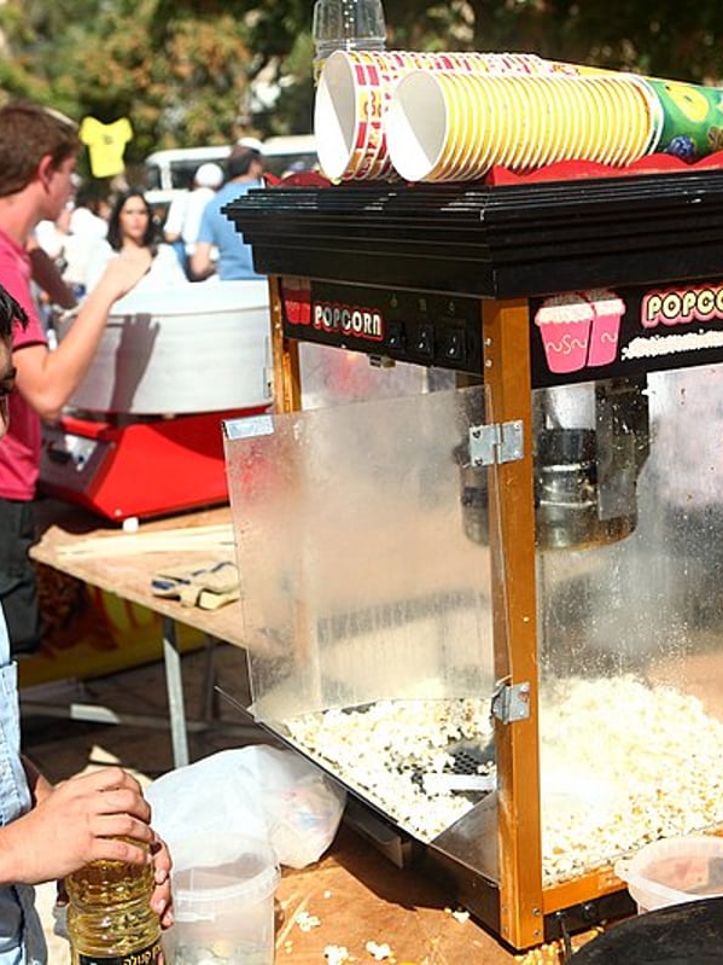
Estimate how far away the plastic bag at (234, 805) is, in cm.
193.9
